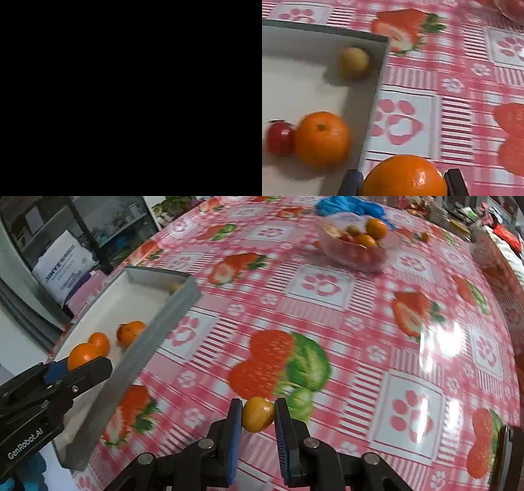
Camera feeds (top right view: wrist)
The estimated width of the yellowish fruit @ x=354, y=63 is 2.7 centimeters.
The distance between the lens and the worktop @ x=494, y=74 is 27.2 centimeters.
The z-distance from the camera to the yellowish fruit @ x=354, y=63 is 23.2 centimeters.
